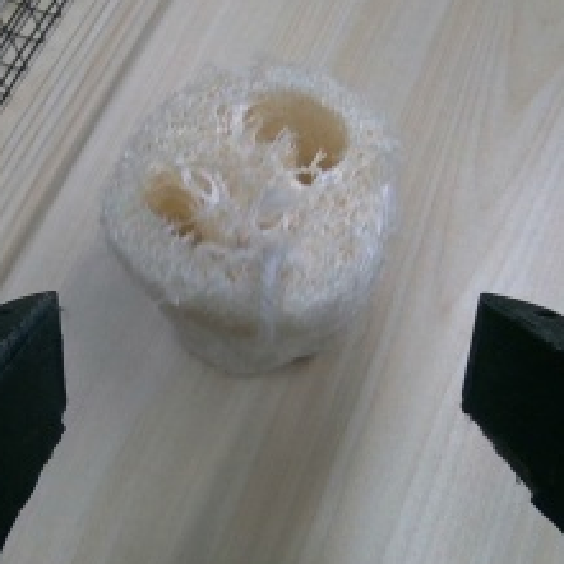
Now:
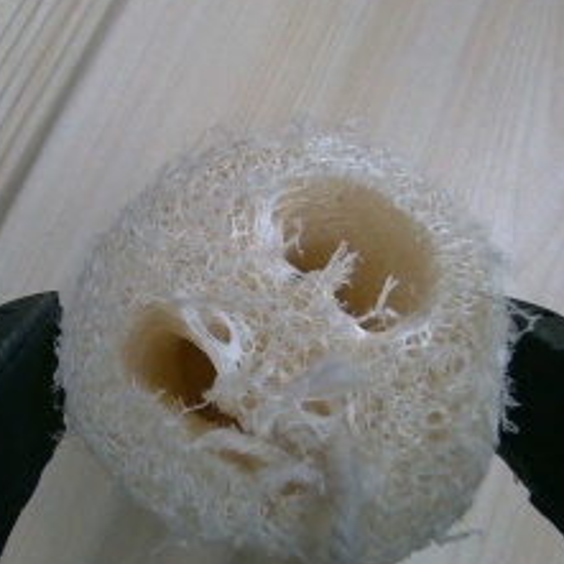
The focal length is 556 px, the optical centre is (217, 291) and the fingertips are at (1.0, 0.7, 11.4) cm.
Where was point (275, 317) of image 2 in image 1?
[240, 173]
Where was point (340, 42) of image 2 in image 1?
[330, 40]
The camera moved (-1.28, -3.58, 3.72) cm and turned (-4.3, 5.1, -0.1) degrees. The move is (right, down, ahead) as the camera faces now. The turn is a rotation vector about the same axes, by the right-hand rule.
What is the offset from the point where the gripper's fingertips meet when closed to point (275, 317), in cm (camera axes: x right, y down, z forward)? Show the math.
Same point in image 1: (240, 173)
Lens distortion: small
Corrected for the turn = (240, 173) rotated by (4.3, -5.1, 0.1) degrees = (191, 129)
Parallax in y = 129 - 317 = -188 px
Pixels from centre = 129 - 291 = -162 px
Depth = (focal length × move down - pixels from centre × move ahead) / parallax = (556 × (-3.58) - (-162) × 3.72) / (-188) = (-1990.48 - (-602.64)) / (-188) = -1387.84 / (-188) = 7.4 cm
Right of the camera = (x - centre x) × depth / focal length = (275 - 217) × 7.4 / 556 = 0.8 cm
Down from the camera = (y - centre y) × depth / focal length = (317 - 291) × 7.4 / 556 = 0.3 cm
From the fingertips = (right, down, depth) - fingertips = (0.8, 0.3, 7.4) - (1.0, 0.7, 11.4) = (-0.2, -0.4, -4.0) cm
If I closed now, would that point be between the fingertips? maybe
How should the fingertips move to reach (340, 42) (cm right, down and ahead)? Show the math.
Same point in image 1: (330, 40)
Lens distortion: small
Corrected for the turn = (330, 40) rotated by (4.3, -5.1, 0.1) degrees = (283, -8)
Parallax in x = 283 - 340 = -57 px
Pixels from centre = 283 - 217 = 66 px
Depth = (focal length × move right - pixels from centre × move ahead) / parallax = (556 × (-1.28) - 66 × 3.72) / (-57) = (-711.68 - 245.52) / (-57) = -957.2 / (-57) = 16.8 cm
Right of the camera = (x - centre x) × depth / focal length = (340 - 217) × 16.8 / 556 = 3.7 cm
Down from the camera = (y - centre y) × depth / focal length = (42 - 291) × 16.8 / 556 = -7.5 cm
From the fingertips = (right, down, depth) - fingertips = (3.7, -7.5, 16.8) - (1.0, 0.7, 11.4) = (2.7, -8.2, 5.4) cm
If I closed now, would that point be between the fingertips? no
